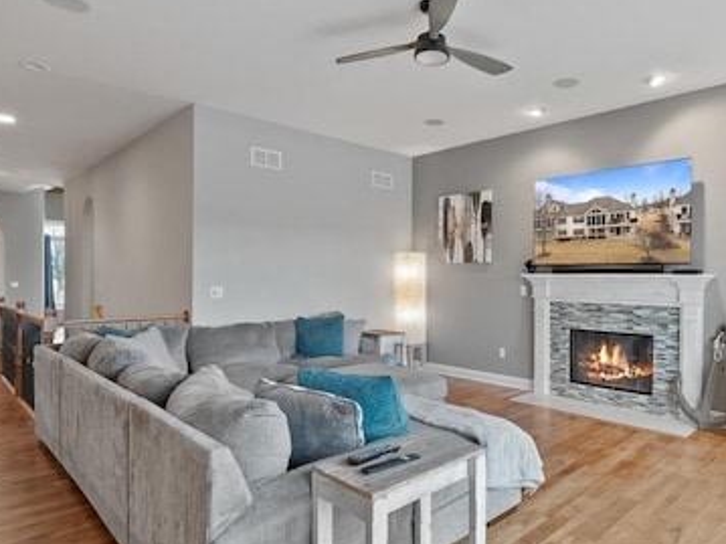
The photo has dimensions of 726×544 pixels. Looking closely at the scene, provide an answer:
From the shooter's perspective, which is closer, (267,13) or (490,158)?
(267,13)

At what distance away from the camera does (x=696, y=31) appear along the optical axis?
120 inches

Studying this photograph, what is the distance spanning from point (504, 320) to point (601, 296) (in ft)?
4.51

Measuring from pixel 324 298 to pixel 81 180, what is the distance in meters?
5.08

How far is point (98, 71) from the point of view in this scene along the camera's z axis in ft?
15.6

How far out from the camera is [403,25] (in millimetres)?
3404

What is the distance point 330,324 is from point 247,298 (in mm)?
1002

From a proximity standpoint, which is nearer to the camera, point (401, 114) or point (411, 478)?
point (411, 478)

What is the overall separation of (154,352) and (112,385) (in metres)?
1.35

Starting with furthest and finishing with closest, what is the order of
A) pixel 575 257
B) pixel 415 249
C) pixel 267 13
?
pixel 415 249 > pixel 575 257 > pixel 267 13

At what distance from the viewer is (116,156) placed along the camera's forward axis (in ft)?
25.3

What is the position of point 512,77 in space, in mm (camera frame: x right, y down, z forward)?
(1300, -1655, 4136)

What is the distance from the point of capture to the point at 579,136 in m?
5.11

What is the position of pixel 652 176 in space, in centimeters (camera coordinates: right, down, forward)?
(276, -91, 434)

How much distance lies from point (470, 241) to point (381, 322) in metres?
1.66

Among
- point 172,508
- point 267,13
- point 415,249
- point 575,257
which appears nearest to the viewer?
point 172,508

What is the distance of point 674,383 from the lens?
413 centimetres

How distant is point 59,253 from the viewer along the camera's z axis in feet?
46.0

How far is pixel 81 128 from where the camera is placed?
654 cm

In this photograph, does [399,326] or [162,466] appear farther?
[399,326]

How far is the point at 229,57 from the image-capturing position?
4214 mm

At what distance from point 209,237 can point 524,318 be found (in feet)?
11.4

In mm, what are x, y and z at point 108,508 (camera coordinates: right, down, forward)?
(-1199, 1172, 2824)
